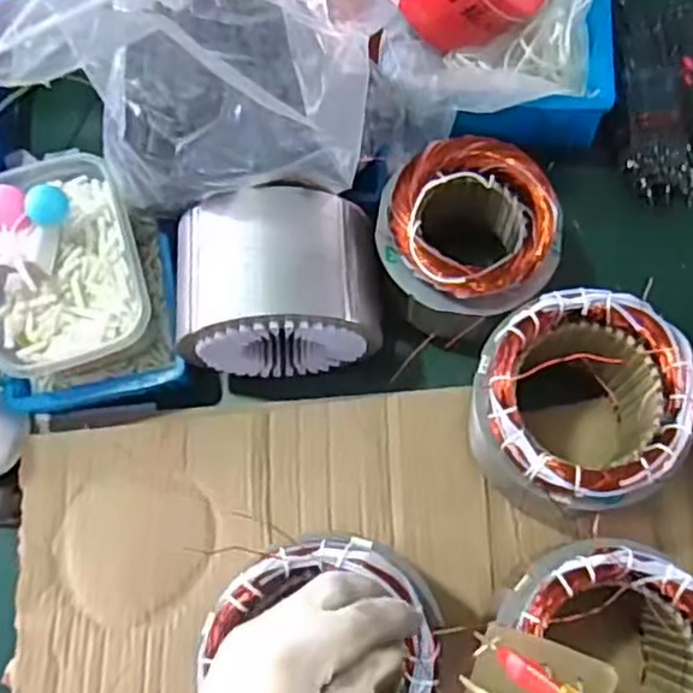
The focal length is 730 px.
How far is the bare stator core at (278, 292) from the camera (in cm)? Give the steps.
Endpoints: (176, 281), (378, 281)
Real size ≈ 16.3 cm
Apparent size = 378 - 176 = 202 px
Depth = focal length · real size / apparent size = 730 · 16.3 / 202 = 58.9 cm
